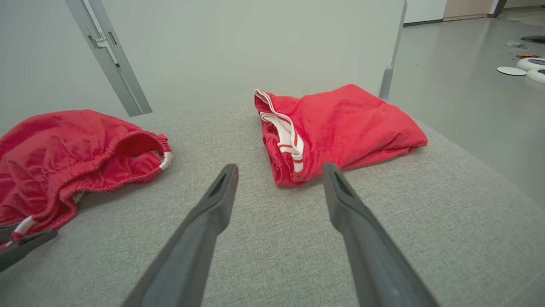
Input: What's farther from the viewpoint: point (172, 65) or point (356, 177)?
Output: point (172, 65)
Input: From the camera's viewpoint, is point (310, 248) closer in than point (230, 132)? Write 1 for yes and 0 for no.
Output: 1
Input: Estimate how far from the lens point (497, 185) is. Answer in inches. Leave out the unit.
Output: 8.7
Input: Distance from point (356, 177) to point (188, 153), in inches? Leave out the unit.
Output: 8.7
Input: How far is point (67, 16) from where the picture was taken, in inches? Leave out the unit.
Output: 20.6
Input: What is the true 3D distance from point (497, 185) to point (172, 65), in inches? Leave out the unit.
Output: 30.7
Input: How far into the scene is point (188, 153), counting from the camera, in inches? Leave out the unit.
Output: 11.5
